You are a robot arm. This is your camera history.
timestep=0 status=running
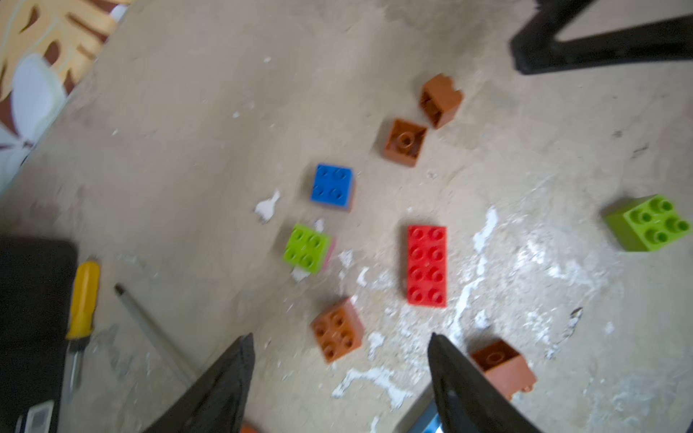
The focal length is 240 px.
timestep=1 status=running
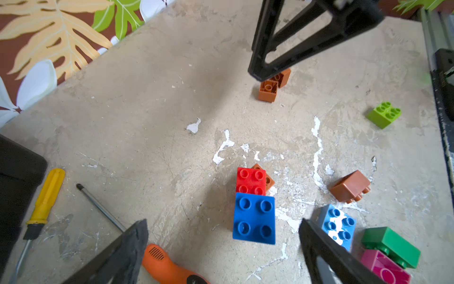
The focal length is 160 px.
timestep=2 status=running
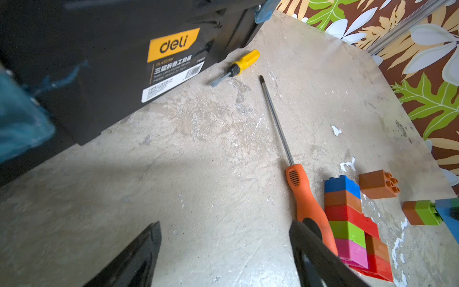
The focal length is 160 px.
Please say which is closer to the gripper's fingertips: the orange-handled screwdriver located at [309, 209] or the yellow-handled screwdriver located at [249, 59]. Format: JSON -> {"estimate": "orange-handled screwdriver"}
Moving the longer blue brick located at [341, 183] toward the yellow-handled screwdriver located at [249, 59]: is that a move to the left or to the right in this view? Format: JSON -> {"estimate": "left"}
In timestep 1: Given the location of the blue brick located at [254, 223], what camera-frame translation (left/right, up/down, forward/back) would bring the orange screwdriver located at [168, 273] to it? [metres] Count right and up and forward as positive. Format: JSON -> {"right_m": 0.081, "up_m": 0.072, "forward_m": -0.047}
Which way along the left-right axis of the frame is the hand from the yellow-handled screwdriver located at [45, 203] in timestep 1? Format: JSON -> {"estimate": "right"}
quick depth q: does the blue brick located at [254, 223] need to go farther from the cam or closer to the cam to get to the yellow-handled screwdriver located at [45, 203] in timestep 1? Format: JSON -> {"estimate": "farther"}
